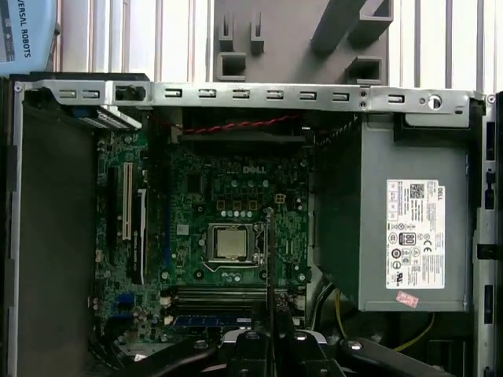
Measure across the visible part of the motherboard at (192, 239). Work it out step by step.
Real size: about 24.2 cm
Edges: (97, 237), (307, 243)
Size in the image = sqrt((307 - 97)^2 + (243 - 237)^2) = 210 px
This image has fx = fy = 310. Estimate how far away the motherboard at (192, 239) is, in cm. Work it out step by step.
Depth = focal length * real size / size in the image = 310 * 24.2 / 210 = 35.7 cm
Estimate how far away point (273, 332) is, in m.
0.13
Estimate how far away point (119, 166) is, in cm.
35.7
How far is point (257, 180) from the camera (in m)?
0.36
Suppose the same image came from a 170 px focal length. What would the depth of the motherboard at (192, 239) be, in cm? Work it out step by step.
Depth = focal length * real size / size in the image = 170 * 24.2 / 210 = 19.6 cm
